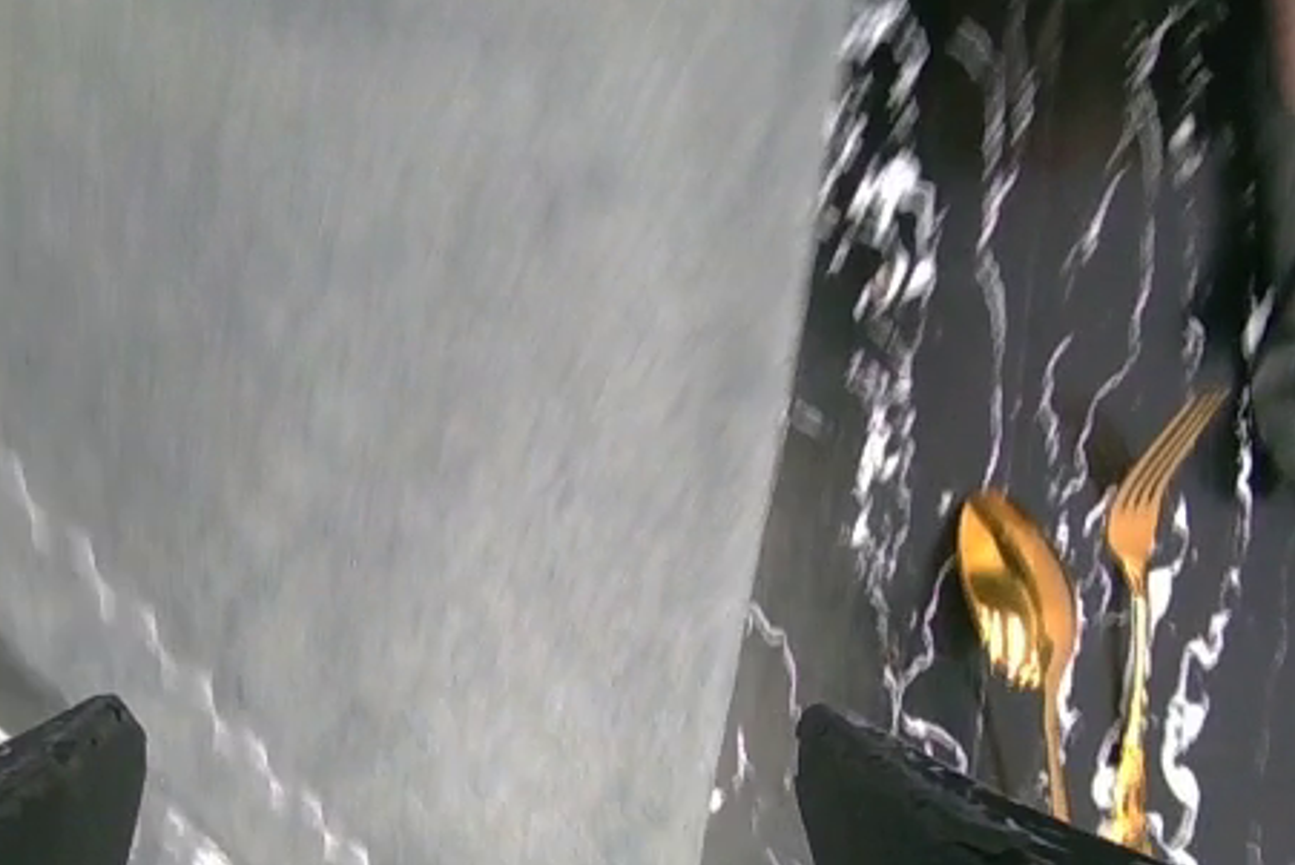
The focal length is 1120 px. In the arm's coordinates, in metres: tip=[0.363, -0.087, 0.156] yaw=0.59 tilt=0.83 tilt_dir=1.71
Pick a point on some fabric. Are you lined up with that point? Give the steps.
Fabric: pixel (285, 271)
Spot straight below the gripper: (235, 589)
Gap right in the picture ≈ 0.013 m
Gap up in the picture ≈ 0.077 m
Picture right, in the arm's axes = (cos(yaw), sin(yaw)) = (cos(0.59), sin(0.59)) = (0.831, 0.556)
Picture up, in the arm's axes = (-sin(yaw), cos(yaw)) = (-0.556, 0.831)
Move = gap right × picture right + gap up × picture up = 0.013 × (0.831, 0.556) + 0.077 × (-0.556, 0.831) = (-0.032, 0.071) m
Goal = tip + move = (0.363, -0.087) + (-0.032, 0.071) = (0.331, -0.016) m
Length of the move = √((-0.032)² + 0.071²) = 0.078 m
Lined up (within 0.02 m)? 0.078 ≥ 0.02, so no
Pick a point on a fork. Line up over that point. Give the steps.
Fork: pixel (1132, 515)
Spot straight below the gripper: (235, 589)
Gap right in the picture ≈ 0.331 m
Gap up in the picture ≈ 0.012 m
Picture right, in the arm's axes = (cos(yaw), sin(yaw)) = (cos(0.59), sin(0.59)) = (0.831, 0.556)
Picture up, in the arm's axes = (-sin(yaw), cos(yaw)) = (-0.556, 0.831)
Move = gap right × picture right + gap up × picture up = 0.331 × (0.831, 0.556) + 0.012 × (-0.556, 0.831) = (0.268, 0.194) m
Goal = tip + move = (0.363, -0.087) + (0.268, 0.194) = (0.631, 0.107) m
Length of the move = √(0.268² + 0.194²) = 0.331 m
Already lined up (within 0.02 m)? 0.331 ≥ 0.02, so no
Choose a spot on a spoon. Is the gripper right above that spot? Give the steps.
Spoon: pixel (1012, 573)
Spot straight below the gripper: (235, 589)
Gap right in the picture ≈ 0.262 m
Gap up in the picture ≈ -0.007 m
Picture right, in the arm's axes = (cos(yaw), sin(yaw)) = (cos(0.59), sin(0.59)) = (0.831, 0.556)
Picture up, in the arm's axes = (-sin(yaw), cos(yaw)) = (-0.556, 0.831)
Move = gap right × picture right + gap up × picture up = 0.262 × (0.831, 0.556) + (-0.007) × (-0.556, 0.831) = (0.222, 0.140) m
Goal = tip + move = (0.363, -0.087) + (0.222, 0.140) = (0.585, 0.053) m
Length of the move = √(0.222² + 0.140²) = 0.262 m
Lined up (within 0.02 m)? 0.262 ≥ 0.02, so no
